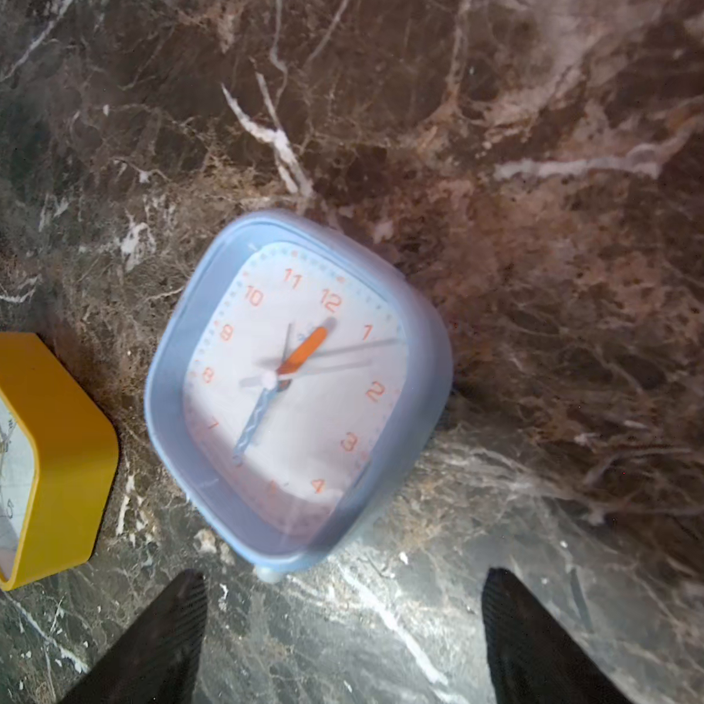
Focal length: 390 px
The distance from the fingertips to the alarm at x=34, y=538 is 21.0 centimetres.
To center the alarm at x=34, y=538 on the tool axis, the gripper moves 16.8 centimetres left and 8.9 centimetres down.
